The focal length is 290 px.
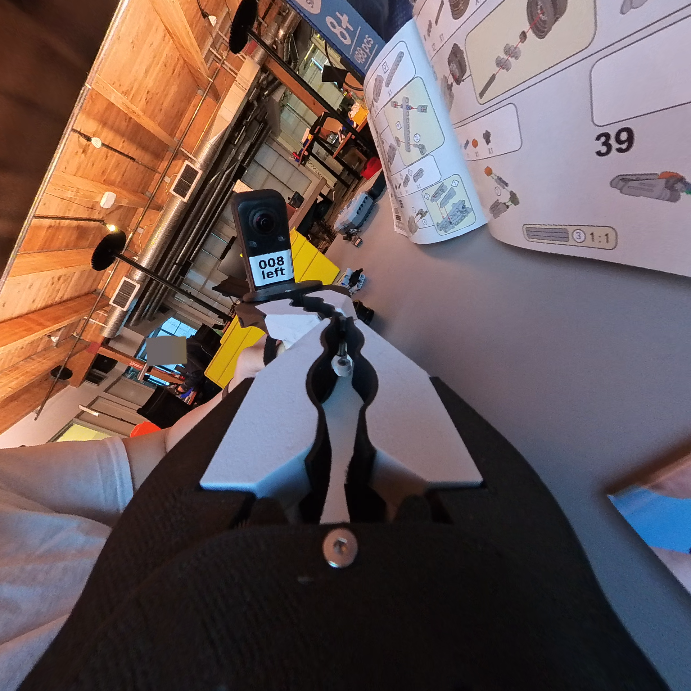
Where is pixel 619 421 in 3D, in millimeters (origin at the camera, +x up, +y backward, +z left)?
(-25, -94, -89)

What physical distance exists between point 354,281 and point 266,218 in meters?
0.146

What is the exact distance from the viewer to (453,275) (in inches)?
8.43

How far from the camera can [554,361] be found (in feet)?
0.398

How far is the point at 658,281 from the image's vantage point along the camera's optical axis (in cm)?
10.5

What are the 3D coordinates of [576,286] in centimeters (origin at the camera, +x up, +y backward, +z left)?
(2.6, -13.0, -10.3)

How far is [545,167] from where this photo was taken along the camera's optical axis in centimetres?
12.2

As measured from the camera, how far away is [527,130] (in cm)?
12.1

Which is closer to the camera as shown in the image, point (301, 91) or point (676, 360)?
point (676, 360)

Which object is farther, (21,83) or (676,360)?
(21,83)

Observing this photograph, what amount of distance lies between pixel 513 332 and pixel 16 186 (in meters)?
3.403

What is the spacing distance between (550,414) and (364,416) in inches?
3.17

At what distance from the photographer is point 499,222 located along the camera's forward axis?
17.0 cm

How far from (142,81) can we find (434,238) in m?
6.161

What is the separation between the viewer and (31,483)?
317mm

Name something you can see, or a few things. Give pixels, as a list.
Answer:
- pin (342, 342)
- white bush (343, 364)

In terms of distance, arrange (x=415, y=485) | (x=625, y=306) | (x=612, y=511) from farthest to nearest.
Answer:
1. (x=625, y=306)
2. (x=612, y=511)
3. (x=415, y=485)

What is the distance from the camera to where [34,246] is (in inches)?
159.35
